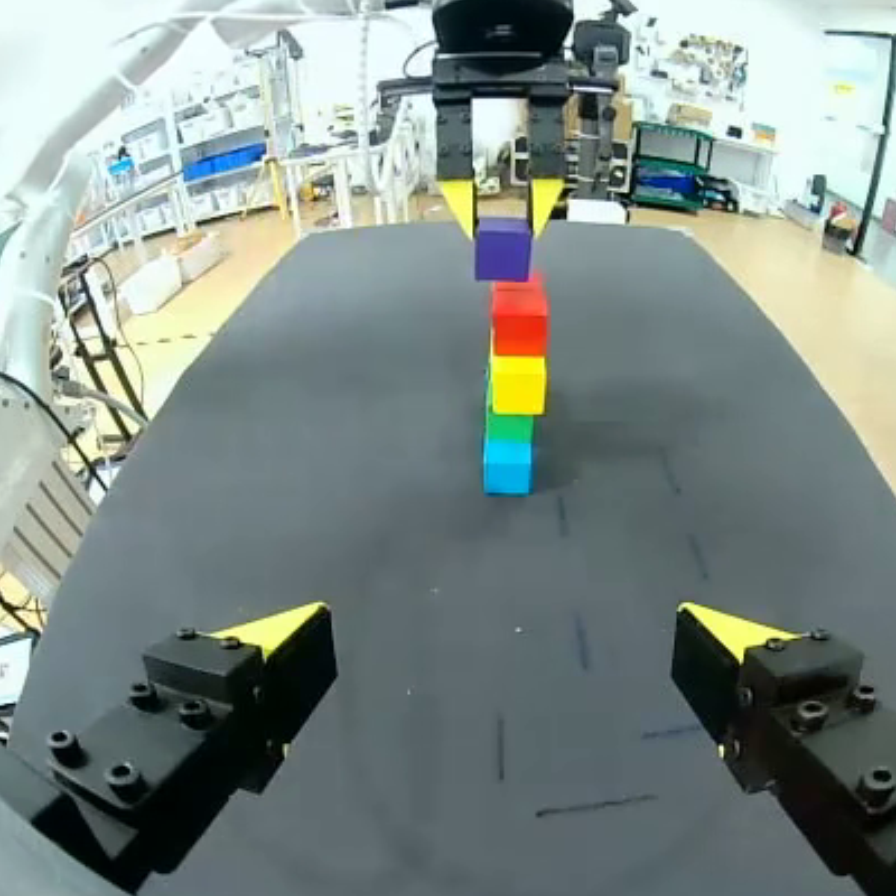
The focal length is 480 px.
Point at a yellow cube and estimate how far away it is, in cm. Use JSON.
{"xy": [518, 377], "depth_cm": 26.7}
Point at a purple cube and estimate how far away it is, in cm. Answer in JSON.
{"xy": [502, 238], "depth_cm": 23.9}
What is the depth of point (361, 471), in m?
0.325
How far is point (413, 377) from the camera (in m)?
0.407
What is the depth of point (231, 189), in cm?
355.1
